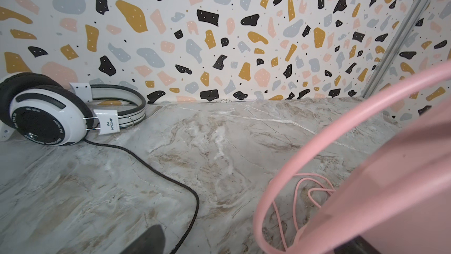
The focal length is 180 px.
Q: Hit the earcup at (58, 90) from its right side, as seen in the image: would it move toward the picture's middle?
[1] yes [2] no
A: [2]
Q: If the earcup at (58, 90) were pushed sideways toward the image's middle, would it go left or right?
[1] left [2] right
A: [2]
